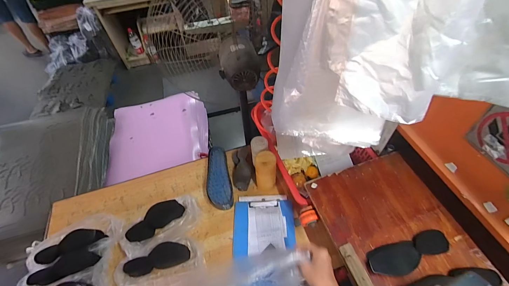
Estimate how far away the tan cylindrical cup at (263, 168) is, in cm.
97.0
